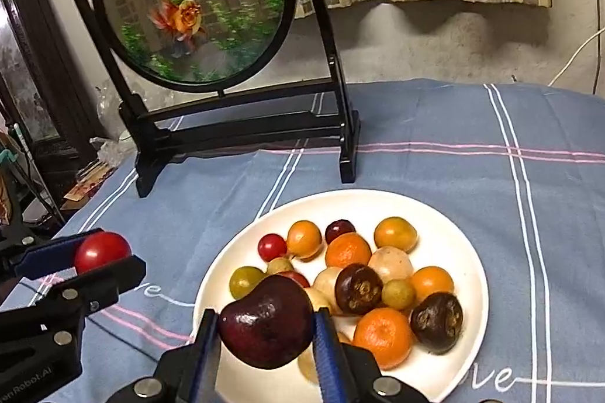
Quick one: is the dark purple fruit @ (x=266, y=329) under 2 inches wide? Return a boolean.
Answer: True
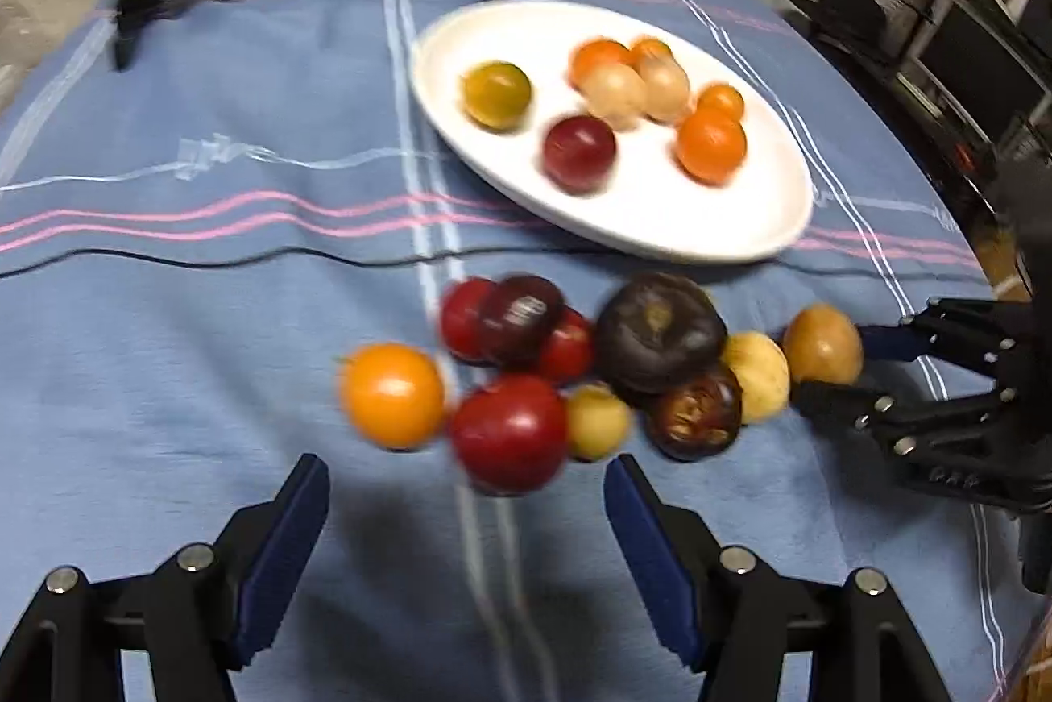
Quick one: is the orange fruit @ (x=392, y=394) under 3.1 inches wide? Return a boolean.
Answer: True
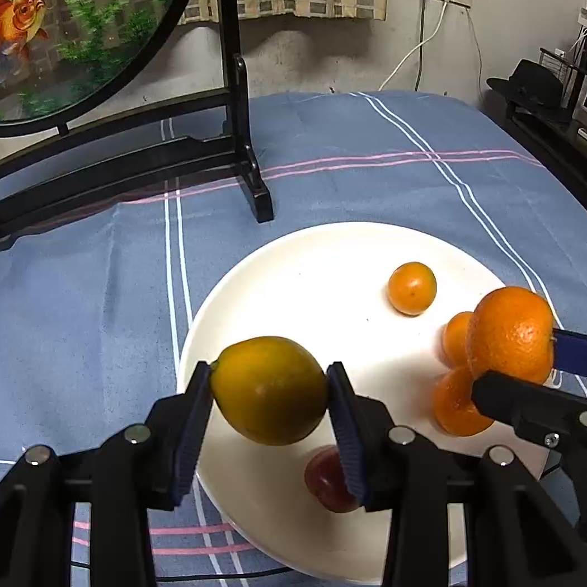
Quick one: is the yellow-green citrus fruit @ (x=269, y=390) under 0.9 inches wide? Return a boolean.
Answer: False
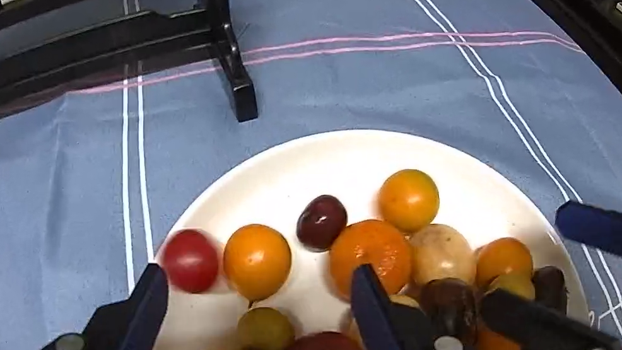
Quick one: is the small red fruit @ (x=192, y=261) under 2 inches wide? Return a boolean.
Answer: True
